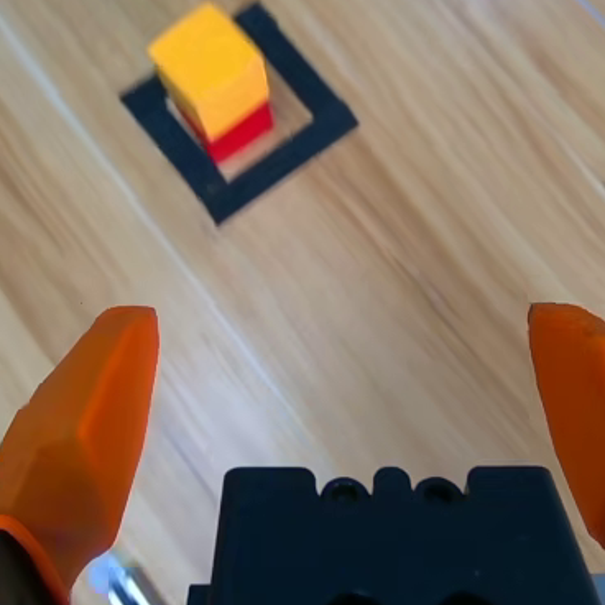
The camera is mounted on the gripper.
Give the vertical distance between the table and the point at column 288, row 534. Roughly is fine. 28 centimetres
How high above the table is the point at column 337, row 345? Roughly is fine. 0 centimetres
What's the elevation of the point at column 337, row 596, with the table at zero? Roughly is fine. 28 centimetres
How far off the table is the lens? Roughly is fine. 35 centimetres
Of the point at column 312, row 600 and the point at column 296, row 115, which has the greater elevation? the point at column 312, row 600
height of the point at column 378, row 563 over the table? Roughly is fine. 28 centimetres
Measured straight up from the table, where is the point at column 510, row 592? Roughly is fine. 28 centimetres
